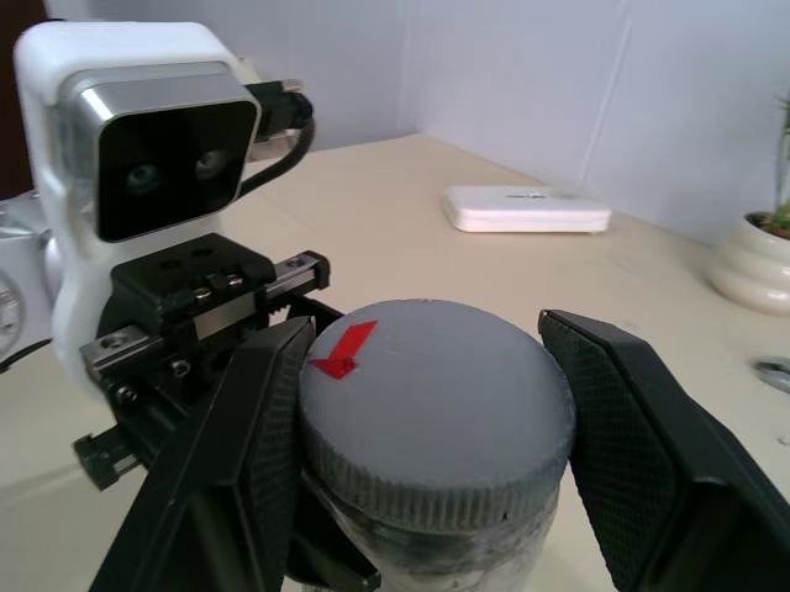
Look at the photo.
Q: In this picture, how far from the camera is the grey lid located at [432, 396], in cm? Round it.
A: 8 cm
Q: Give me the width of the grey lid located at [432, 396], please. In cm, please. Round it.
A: 4 cm
